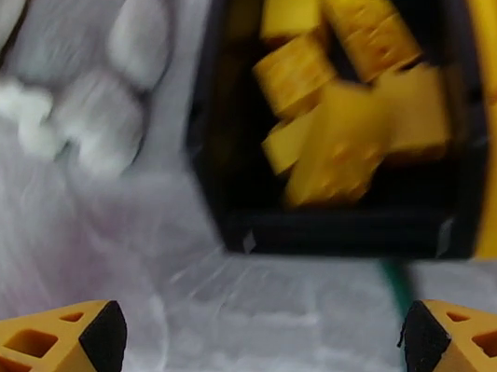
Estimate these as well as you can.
(1) If this image were displayed mirrored, would the part of the black bin at (420, 211) show up on the right or left half?
Solution: left
(2) From the viewpoint of someone looking back toward the camera, is the black bin at (420, 211) on their left or right?
Solution: left
